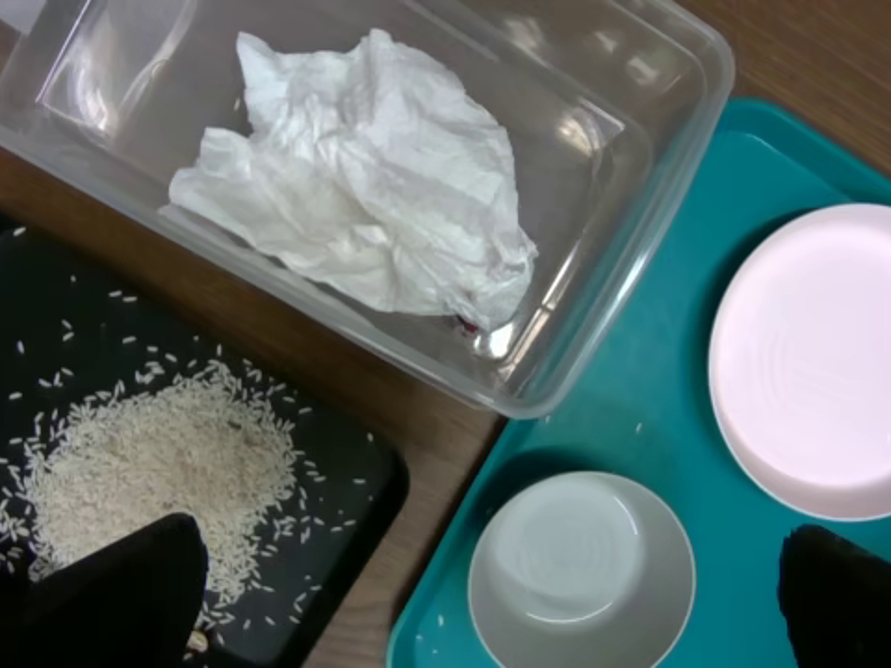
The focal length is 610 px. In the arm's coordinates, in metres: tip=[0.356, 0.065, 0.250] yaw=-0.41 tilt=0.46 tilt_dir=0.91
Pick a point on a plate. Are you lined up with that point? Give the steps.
Plate: pixel (854, 349)
Where the gripper would land: (439, 387)
Error right in the image ~ 0.257 m
Error up in the image ~ 0.023 m
Image right, in the arm's axes = (cos(yaw), sin(yaw)) = (cos(-0.41), sin(-0.41)) = (0.917, -0.399)
Image up, in the arm's axes = (-sin(yaw), cos(yaw)) = (0.399, 0.917)
Move = error right * image right + error up * image up = 0.257 * (0.917, -0.399) + 0.023 * (0.399, 0.917) = (0.245, -0.081) m
Goal = tip + move = (0.356, 0.065) + (0.245, -0.081) = (0.601, -0.016) m
Length of the move = sqrt(0.245**2 + (-0.081)**2) = 0.258 m
Lined up (within 0.02 m)? 0.258 >= 0.02, so no
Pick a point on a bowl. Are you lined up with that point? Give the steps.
Bowl: pixel (581, 568)
Where the gripper would land: (439, 387)
Error right in the image ~ 0.085 m
Error up in the image ~ -0.108 m
Image right, in the arm's axes = (cos(yaw), sin(yaw)) = (cos(-0.41), sin(-0.41)) = (0.917, -0.399)
Image up, in the arm's axes = (-sin(yaw), cos(yaw)) = (0.399, 0.917)
Move = error right * image right + error up * image up = 0.085 * (0.917, -0.399) + (-0.108) * (0.399, 0.917) = (0.035, -0.133) m
Goal = tip + move = (0.356, 0.065) + (0.035, -0.133) = (0.391, -0.068) m
Length of the move = sqrt(0.035**2 + (-0.133)**2) = 0.138 m
Lined up (within 0.02 m)? 0.138 >= 0.02, so no
